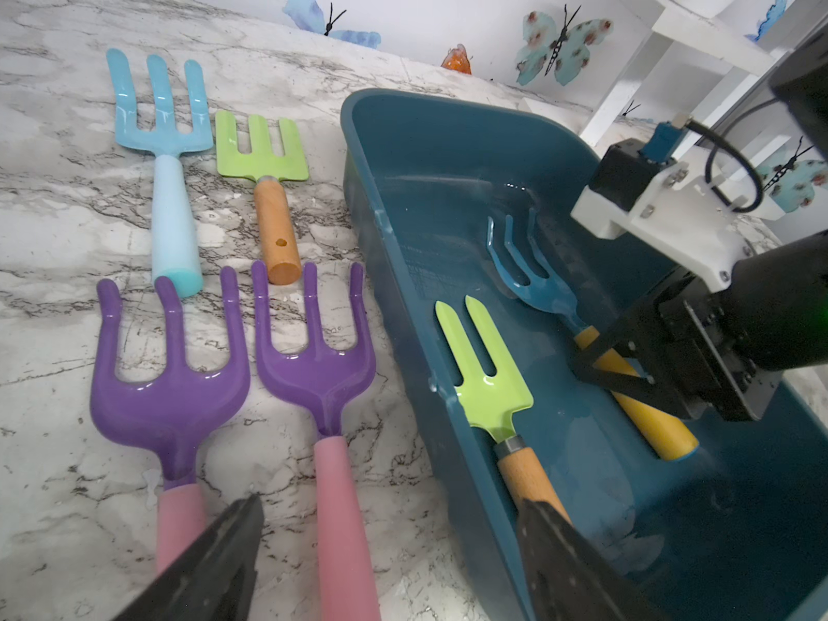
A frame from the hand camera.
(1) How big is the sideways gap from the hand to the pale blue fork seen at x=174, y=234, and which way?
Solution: Left 0.125 metres
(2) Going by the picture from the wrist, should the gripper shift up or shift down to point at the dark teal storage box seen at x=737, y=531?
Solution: Down
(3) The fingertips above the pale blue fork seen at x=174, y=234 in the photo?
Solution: No
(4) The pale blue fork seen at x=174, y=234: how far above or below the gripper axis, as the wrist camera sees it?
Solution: Up 0.036 metres
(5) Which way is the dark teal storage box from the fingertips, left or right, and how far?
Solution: Right 0.215 metres
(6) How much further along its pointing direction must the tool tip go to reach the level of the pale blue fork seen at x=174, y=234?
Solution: 0.140 metres
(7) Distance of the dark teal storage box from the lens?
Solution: 0.214 metres
